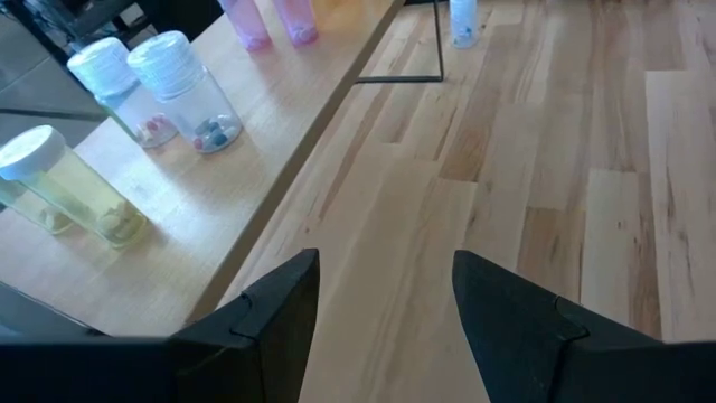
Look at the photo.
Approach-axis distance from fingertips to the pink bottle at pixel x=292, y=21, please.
20.0 cm
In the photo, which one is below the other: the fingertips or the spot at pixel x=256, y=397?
the spot at pixel x=256, y=397
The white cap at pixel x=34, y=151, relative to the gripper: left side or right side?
left
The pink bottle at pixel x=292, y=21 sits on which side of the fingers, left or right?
left
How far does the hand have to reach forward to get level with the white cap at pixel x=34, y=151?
4.5 cm
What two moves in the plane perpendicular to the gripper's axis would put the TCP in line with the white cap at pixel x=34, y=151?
left: 14.1 cm; up: 2.6 cm
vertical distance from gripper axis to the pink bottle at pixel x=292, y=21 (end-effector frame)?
up: 9.1 cm
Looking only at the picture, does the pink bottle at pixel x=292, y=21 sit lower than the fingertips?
no
